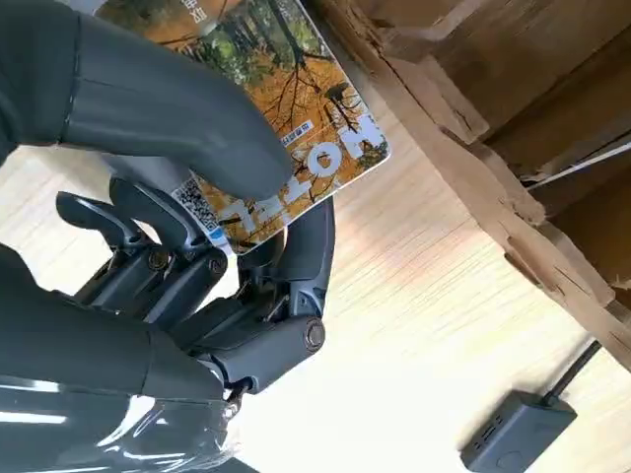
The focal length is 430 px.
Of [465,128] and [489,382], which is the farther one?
[489,382]

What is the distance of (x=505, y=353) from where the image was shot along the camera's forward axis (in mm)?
284

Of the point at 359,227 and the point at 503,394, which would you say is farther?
the point at 503,394

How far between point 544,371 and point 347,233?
194 millimetres

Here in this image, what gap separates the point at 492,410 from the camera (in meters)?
0.315

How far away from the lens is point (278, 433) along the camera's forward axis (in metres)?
0.274

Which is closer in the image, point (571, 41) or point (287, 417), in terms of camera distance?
point (571, 41)

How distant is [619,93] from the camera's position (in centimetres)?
12.0

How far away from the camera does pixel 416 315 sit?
24.9cm

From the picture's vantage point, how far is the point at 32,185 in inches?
6.51

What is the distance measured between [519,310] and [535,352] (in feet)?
0.149

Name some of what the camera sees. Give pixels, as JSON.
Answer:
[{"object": "card", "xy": [269, 109]}]

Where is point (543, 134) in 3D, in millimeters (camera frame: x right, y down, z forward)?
(64, -29, 124)

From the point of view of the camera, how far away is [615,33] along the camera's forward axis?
14.1 cm

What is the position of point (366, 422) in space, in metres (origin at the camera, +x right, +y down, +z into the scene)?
(0.034, 0.125, 0.289)

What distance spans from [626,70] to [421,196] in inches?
3.72

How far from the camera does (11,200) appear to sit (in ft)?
0.545

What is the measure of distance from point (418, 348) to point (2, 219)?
22.8 centimetres
